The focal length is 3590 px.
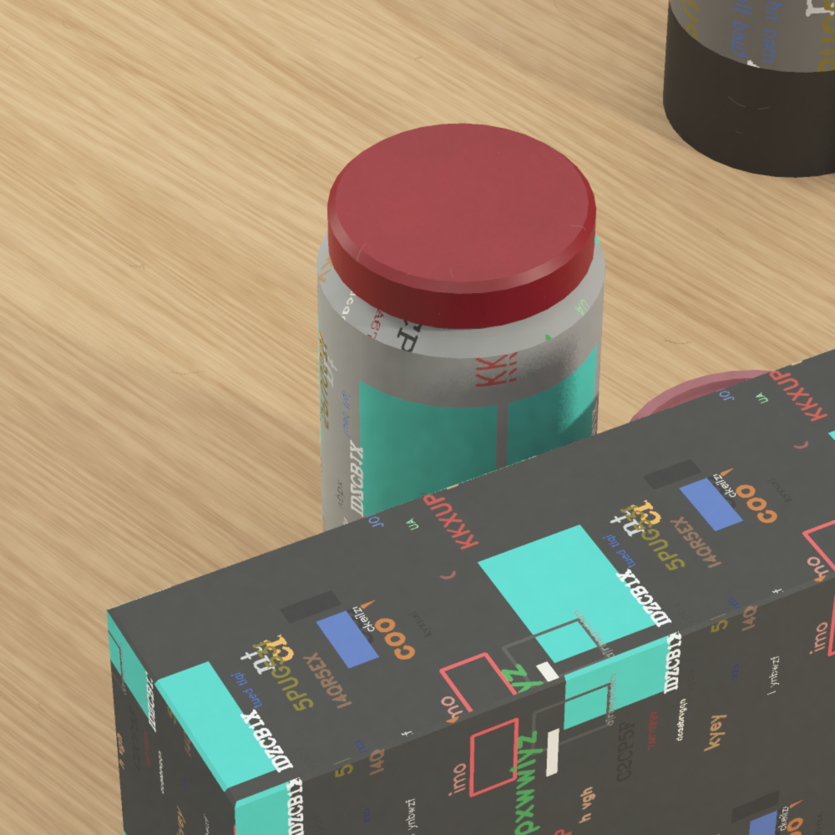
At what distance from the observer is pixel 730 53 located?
3.525 ft

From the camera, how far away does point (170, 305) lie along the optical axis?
3.452ft

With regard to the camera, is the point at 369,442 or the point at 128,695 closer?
the point at 128,695

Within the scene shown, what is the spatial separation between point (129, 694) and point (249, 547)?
24.0 centimetres

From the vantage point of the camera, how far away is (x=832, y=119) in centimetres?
108.5

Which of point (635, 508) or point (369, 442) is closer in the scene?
point (635, 508)

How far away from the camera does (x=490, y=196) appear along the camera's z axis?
87.9cm

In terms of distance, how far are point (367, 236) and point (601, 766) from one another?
0.582ft

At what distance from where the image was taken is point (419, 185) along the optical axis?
0.882 m

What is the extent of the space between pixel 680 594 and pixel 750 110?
1.226ft

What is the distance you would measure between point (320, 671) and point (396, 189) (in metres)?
0.194

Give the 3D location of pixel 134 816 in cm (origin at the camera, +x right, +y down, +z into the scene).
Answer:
(-6.0, 8.5, 76.6)

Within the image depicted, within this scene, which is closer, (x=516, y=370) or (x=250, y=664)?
(x=250, y=664)

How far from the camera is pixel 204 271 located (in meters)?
1.064

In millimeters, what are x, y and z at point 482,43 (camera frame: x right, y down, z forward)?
(21, -120, 1148)

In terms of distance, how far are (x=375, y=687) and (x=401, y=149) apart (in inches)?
8.42

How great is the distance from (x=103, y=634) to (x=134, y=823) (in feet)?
0.616

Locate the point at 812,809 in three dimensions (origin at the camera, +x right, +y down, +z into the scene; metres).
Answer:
(0.087, 0.086, 0.790)

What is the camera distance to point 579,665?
0.721 m

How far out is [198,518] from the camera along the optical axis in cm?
98.5

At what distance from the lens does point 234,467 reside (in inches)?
39.40
